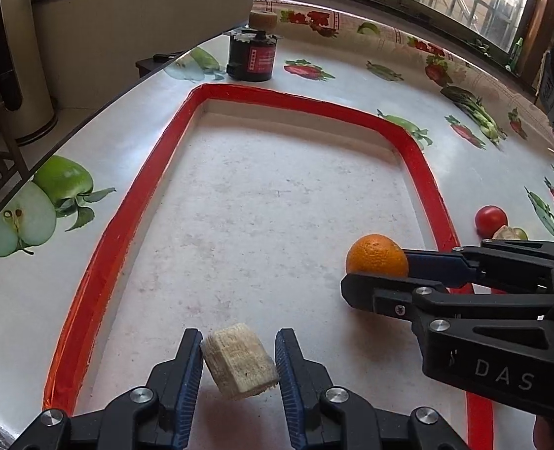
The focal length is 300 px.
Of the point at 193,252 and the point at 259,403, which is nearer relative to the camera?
the point at 259,403

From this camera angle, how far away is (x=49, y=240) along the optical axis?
0.151 metres

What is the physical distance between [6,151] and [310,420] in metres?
1.791

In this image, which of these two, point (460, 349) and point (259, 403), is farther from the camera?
point (259, 403)

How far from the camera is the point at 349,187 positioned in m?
0.236

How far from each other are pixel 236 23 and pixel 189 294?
4.732 ft

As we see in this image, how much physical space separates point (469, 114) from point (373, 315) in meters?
0.537

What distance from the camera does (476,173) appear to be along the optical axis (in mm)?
324

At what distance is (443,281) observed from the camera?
146mm

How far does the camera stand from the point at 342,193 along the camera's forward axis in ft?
0.750

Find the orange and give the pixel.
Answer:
(377, 256)

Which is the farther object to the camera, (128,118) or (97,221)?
(128,118)

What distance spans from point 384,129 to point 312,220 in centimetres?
14.7

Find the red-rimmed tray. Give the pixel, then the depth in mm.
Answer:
[115, 251], 137 mm

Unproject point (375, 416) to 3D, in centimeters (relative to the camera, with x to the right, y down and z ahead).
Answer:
(2.8, 5.0, 6.7)

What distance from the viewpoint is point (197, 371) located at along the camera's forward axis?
98mm

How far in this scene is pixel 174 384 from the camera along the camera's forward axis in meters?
0.079

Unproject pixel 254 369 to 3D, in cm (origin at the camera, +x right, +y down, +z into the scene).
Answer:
(-0.7, 5.1, 9.9)

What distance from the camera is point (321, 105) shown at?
27.3 cm
